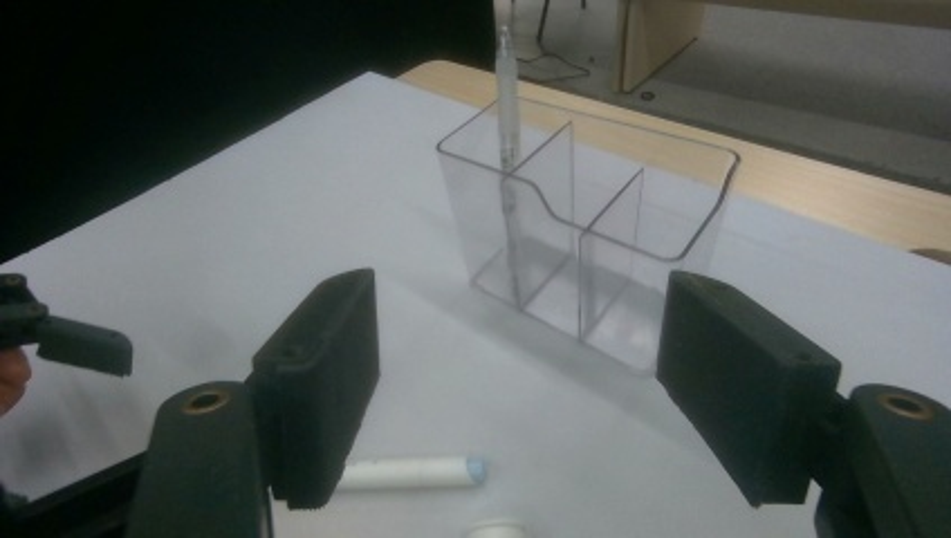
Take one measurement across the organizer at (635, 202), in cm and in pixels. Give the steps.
Actual size ≈ 11.3 cm
Opposite edges: (539, 319), (598, 119)
Size in the image = √((598 - 539)² + (319 - 119)²) = 209 px
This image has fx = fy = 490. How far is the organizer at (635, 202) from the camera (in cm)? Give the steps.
Distance = focal length × actual size / size in the image = 490 × 11.3 / 209 = 26.5 cm
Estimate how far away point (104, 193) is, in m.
0.889
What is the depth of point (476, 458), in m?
0.227
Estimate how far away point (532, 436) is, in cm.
23.9
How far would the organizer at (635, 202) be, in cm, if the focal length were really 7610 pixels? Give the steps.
Distance = focal length × actual size / size in the image = 7610 × 11.3 / 209 = 411.4 cm
